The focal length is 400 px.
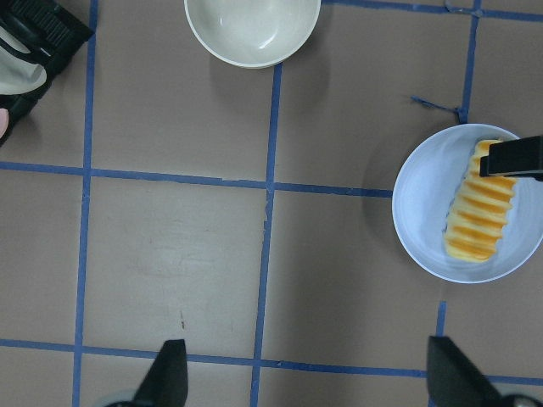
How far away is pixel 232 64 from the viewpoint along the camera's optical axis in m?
0.448

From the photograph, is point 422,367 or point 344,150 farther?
point 422,367

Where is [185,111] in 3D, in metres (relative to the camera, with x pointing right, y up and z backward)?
(-0.118, 0.116, -0.505)

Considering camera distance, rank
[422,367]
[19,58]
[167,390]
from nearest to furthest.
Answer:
[167,390] < [19,58] < [422,367]

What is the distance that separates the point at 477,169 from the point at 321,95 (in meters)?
0.209

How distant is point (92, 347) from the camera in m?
0.538

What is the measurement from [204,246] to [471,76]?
1.324 feet

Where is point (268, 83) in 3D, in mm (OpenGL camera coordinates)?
(-13, 150, -500)

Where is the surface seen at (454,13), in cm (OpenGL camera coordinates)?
(21.7, 23.3, -48.9)

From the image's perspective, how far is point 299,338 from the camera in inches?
21.14

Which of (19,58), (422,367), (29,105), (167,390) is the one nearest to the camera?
(167,390)

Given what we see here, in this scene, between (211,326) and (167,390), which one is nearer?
(167,390)

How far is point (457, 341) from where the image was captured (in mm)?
544

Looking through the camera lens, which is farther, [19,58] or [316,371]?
[316,371]

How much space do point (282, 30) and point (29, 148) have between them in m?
0.357

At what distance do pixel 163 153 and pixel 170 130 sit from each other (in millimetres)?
31

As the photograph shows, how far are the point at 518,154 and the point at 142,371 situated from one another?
522mm

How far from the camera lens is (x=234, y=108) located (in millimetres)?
504

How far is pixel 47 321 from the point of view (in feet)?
1.756

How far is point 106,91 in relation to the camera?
1.647 feet

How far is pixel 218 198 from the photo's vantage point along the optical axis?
0.516 metres

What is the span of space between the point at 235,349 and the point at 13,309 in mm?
305

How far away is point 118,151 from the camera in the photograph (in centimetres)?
51.1
